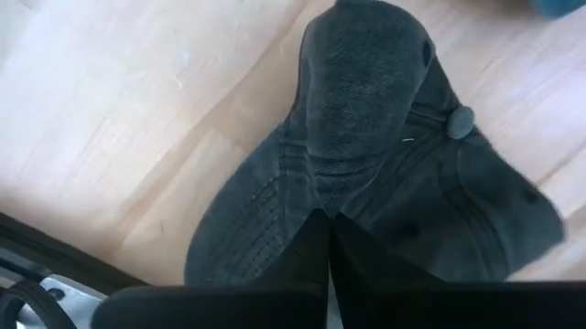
Prompt: ok so the surface at [352, 24] and the surface at [311, 277], which one is further away from the camera in this shot
Response: the surface at [352, 24]

Prompt: Give me the direct distance from the surface at [86, 188] to the surface at [311, 277].
Response: 17.7 cm

Prompt: I'm wondering how far the surface at [37, 19] is from the surface at [352, 24].
Response: 15.1 cm

Prompt: The surface at [86, 188] or the surface at [37, 19]: which one is nearer the camera?
Response: the surface at [37, 19]

Prompt: What is the depth value of the surface at [254, 116]?
Response: 17.0 cm

